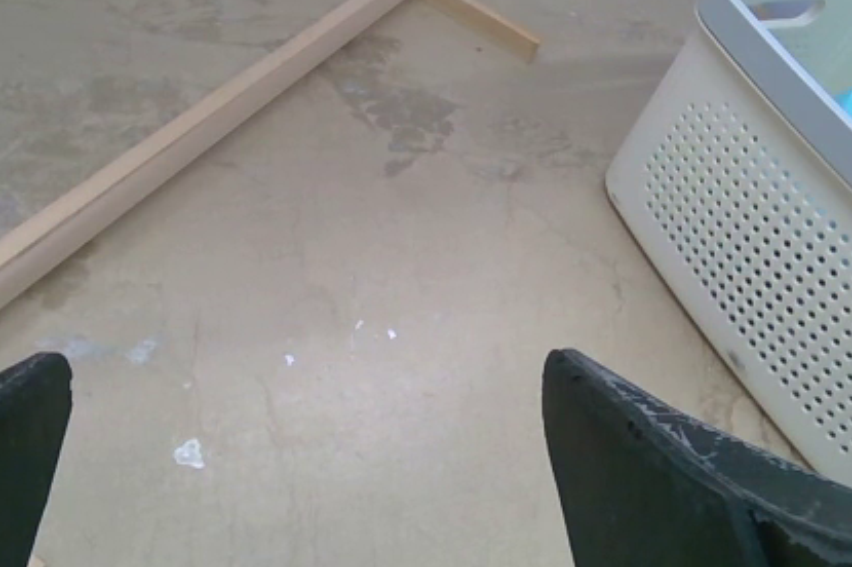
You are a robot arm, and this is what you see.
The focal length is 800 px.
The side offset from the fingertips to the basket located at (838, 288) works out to 29.8 centimetres to the right.
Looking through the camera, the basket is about 46.7 centimetres away.
